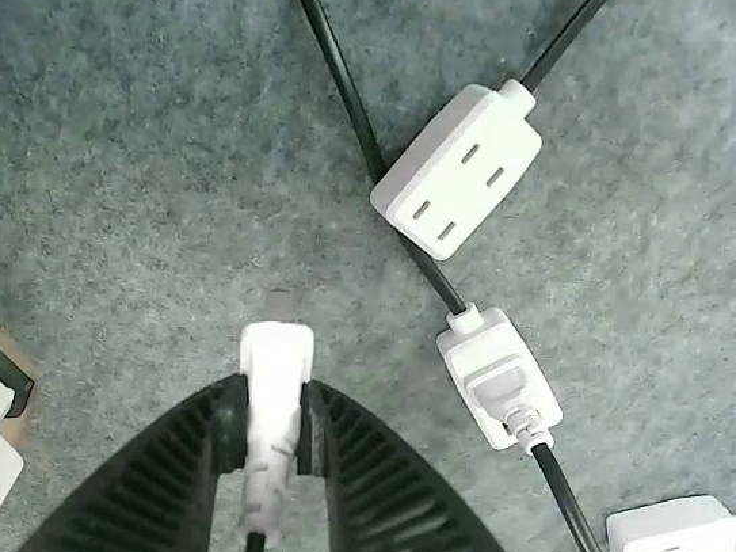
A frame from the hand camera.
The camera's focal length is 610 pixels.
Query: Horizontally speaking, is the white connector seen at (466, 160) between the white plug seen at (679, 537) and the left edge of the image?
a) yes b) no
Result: a
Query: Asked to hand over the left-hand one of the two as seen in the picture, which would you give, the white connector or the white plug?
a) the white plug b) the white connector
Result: b
